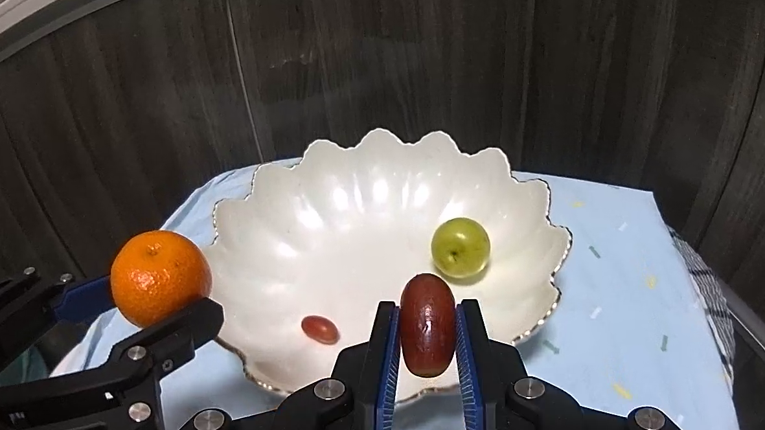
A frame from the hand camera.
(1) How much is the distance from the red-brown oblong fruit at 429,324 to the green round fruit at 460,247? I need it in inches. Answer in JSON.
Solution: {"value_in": 7.5}
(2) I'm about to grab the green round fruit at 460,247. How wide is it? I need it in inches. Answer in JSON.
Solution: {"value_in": 1.8}
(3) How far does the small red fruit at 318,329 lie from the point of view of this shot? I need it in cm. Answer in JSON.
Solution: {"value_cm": 27.5}
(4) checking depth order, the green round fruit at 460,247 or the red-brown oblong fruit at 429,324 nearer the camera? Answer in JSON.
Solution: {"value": "red-brown oblong fruit"}
